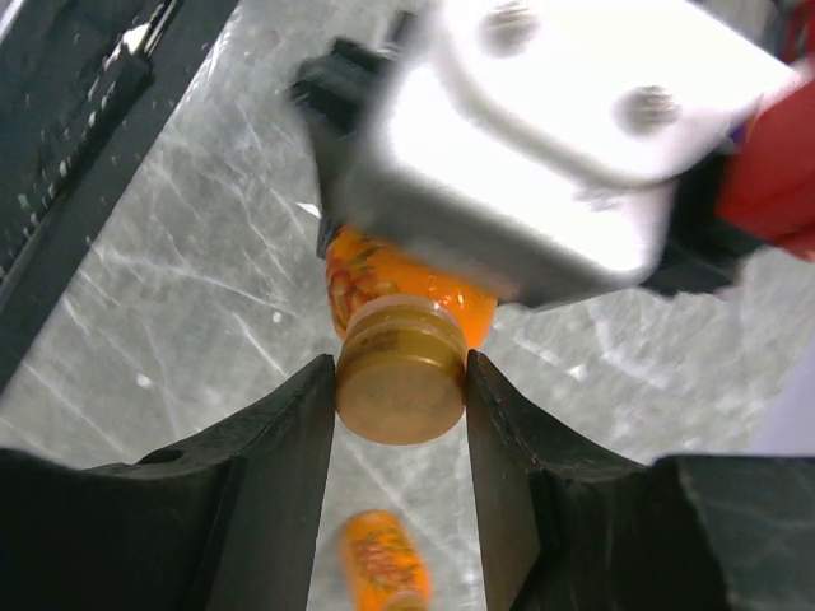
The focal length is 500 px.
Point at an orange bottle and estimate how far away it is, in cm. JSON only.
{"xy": [383, 567], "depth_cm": 38.4}
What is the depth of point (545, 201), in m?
0.061
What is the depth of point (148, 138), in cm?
34.6
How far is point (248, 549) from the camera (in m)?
0.073
